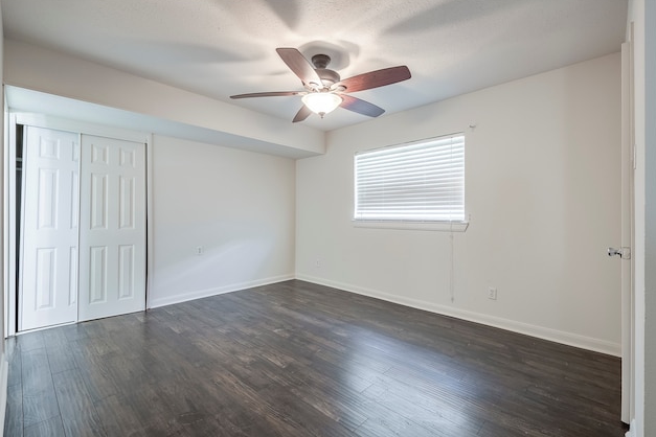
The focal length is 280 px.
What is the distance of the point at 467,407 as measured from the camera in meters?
1.72

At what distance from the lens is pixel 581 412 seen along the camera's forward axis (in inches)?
66.2

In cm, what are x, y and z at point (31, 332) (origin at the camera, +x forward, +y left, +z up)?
(276, 290, -112)

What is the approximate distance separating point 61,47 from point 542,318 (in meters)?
4.73

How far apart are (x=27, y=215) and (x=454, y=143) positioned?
4497 mm

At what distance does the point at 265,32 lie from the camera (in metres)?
2.04

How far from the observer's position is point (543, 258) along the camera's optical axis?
2.67 m

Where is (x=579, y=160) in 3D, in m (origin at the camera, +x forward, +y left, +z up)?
(2.49, -2.18, 0.51)

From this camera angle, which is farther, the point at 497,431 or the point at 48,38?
the point at 48,38

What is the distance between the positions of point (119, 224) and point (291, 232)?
2.53 metres

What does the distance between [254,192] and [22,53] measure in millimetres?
2810

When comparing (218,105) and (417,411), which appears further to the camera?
(218,105)

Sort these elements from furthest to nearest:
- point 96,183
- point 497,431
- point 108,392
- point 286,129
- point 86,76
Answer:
point 286,129 > point 96,183 > point 86,76 > point 108,392 > point 497,431

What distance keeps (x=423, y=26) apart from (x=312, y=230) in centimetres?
339

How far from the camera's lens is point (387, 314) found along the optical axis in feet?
10.8

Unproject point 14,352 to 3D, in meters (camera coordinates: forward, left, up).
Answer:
(2.35, 2.62, -1.12)

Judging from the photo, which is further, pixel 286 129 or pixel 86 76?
pixel 286 129

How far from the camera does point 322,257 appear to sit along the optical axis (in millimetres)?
4675

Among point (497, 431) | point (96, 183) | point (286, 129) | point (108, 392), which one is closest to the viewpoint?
point (497, 431)

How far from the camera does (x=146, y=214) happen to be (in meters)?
3.51

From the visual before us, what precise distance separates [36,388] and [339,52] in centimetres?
324

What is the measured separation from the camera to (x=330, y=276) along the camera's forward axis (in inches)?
179

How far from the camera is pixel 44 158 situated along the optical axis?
2.86m
